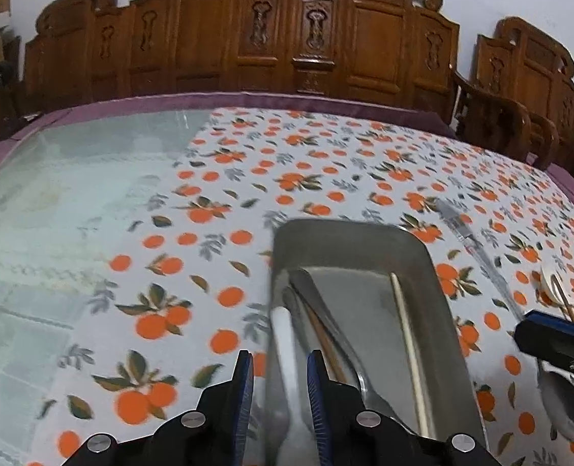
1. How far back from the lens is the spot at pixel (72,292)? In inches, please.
About 9.6 in
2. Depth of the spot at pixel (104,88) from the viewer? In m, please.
About 1.165 m
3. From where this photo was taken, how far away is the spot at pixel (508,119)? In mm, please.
About 716 mm
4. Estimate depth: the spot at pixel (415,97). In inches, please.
About 44.7 in
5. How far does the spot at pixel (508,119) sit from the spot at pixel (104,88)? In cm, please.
About 157.9 cm
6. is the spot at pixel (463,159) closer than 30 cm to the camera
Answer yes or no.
No
